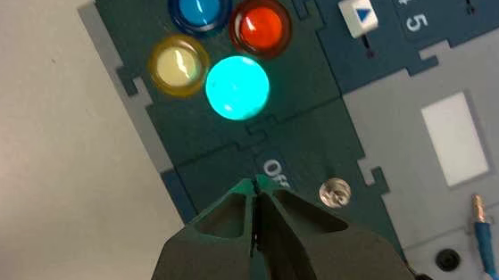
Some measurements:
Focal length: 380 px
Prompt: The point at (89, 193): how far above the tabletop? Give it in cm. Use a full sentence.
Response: Measured up from the tabletop, the point at (89, 193) is at 0.0 centimeters.

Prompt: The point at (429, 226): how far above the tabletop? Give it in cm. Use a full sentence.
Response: The point at (429, 226) is 8.2 centimeters above the tabletop.

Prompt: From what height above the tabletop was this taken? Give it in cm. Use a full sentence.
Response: The camera is 28.9 centimeters above the tabletop.

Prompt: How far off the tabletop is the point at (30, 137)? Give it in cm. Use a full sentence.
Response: Measured up from the tabletop, the point at (30, 137) is at 0.0 centimeters.

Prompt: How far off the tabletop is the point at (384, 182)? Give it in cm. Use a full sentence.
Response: Measured up from the tabletop, the point at (384, 182) is at 8.2 centimeters.

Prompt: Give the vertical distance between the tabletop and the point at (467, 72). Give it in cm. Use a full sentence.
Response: The point at (467, 72) is 8.1 centimeters above the tabletop.

